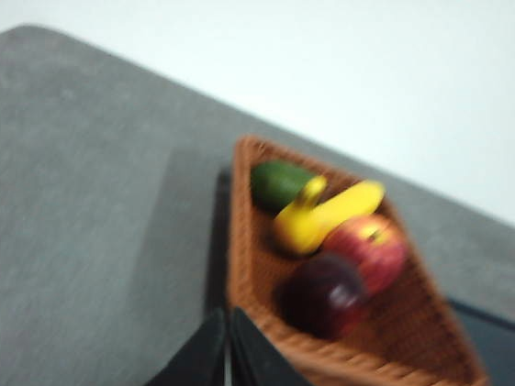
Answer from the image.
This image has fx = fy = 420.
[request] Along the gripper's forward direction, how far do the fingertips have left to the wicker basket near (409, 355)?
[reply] ~17.3 cm.
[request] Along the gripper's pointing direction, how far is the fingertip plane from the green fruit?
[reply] ~31.5 cm.
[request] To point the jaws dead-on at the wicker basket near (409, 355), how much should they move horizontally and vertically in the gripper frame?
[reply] Right: 14.5 cm, then down: 14.9 cm.
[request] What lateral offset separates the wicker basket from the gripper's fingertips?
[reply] Right: 14.5 cm.
